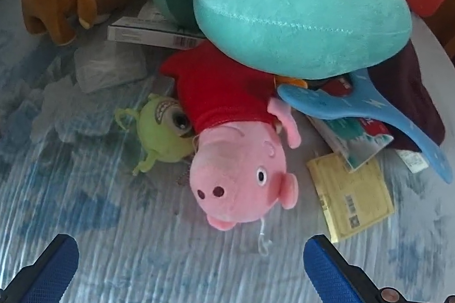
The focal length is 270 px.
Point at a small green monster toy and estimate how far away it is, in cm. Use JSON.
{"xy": [161, 133], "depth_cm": 25.7}
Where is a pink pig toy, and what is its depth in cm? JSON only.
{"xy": [241, 182], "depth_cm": 20.1}
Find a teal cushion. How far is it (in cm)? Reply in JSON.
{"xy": [299, 17], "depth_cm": 14.6}
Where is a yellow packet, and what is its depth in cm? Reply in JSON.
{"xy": [353, 204], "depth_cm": 28.2}
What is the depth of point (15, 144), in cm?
29.6
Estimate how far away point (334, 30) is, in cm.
14.6
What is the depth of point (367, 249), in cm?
26.9
